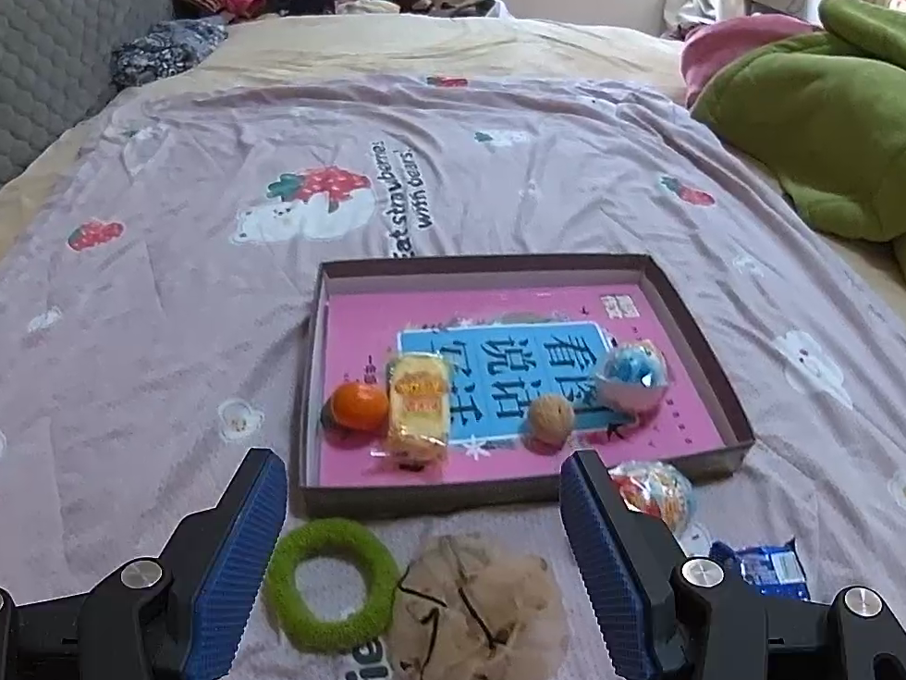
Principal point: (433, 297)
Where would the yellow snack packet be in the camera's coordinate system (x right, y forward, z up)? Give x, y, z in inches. (-0.3, 15.3, -1.7)
